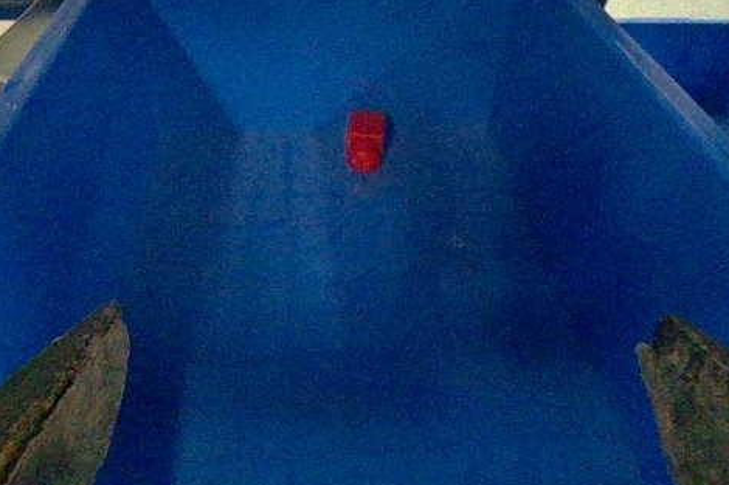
camera depth of the red block: 53.9cm
